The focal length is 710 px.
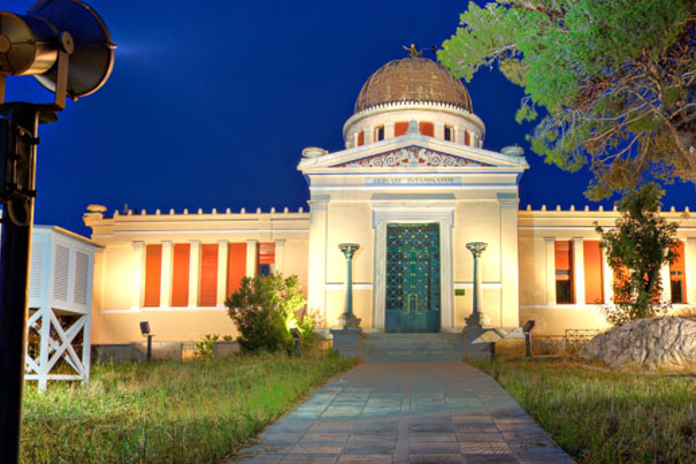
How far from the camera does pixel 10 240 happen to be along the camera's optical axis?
343 centimetres

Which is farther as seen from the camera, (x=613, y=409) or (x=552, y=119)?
(x=552, y=119)

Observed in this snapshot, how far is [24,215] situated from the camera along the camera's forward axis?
136 inches

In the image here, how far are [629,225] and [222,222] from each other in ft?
51.6

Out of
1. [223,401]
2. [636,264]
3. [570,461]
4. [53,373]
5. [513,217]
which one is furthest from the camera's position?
[513,217]

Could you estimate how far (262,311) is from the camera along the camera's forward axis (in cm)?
2045

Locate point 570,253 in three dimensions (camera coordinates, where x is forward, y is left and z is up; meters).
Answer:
(27.90, -8.97, -0.86)

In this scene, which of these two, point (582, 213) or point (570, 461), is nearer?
point (570, 461)

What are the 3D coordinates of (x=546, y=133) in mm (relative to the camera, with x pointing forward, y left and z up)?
(18535, -5338, 2631)

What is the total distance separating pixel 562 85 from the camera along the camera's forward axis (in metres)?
17.0

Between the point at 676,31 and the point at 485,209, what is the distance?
1080cm

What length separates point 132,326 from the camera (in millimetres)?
28841

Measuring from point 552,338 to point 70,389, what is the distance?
63.9 ft

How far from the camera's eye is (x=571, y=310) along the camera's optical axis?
27.2 m

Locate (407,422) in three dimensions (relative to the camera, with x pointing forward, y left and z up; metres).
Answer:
(8.12, -0.70, -2.14)

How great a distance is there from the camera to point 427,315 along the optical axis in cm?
2608

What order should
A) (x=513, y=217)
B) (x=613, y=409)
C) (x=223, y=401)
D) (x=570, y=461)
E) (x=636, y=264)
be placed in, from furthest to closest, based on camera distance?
(x=513, y=217)
(x=636, y=264)
(x=223, y=401)
(x=613, y=409)
(x=570, y=461)

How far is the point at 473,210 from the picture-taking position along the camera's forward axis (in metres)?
26.0

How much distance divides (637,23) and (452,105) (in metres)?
15.9

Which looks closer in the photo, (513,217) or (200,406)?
(200,406)

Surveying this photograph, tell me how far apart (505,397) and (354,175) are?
17.1m

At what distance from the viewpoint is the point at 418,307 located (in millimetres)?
26175

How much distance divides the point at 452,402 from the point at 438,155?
1747 cm
